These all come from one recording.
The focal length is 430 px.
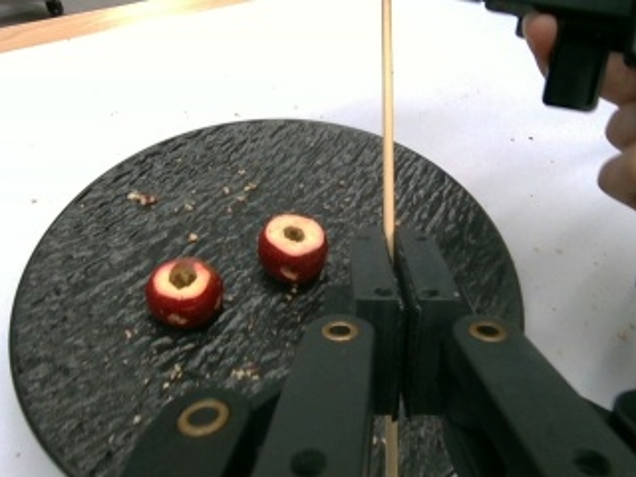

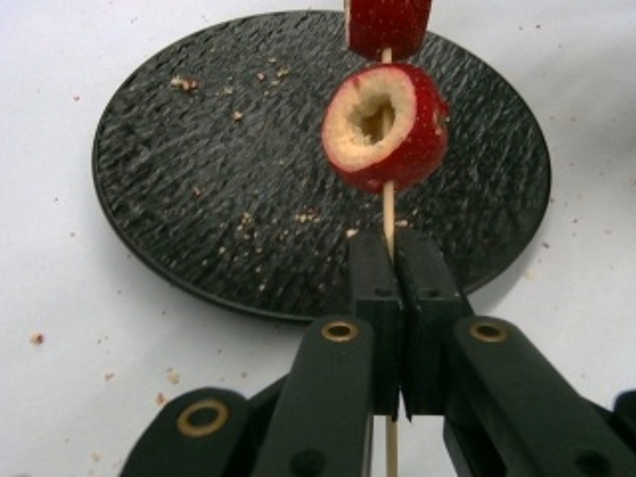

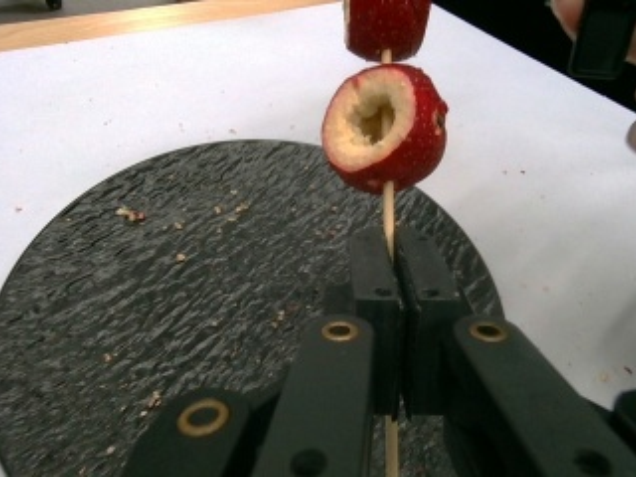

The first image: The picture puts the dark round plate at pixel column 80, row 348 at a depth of 16.5cm.
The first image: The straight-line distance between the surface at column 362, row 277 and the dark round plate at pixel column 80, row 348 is 13.3cm.
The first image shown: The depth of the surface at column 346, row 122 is 30.3cm.
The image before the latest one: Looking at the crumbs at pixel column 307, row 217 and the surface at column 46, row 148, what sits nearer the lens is the crumbs at pixel column 307, row 217.
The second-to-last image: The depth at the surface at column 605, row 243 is 19.4cm.
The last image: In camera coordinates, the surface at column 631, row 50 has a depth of 15.2cm.
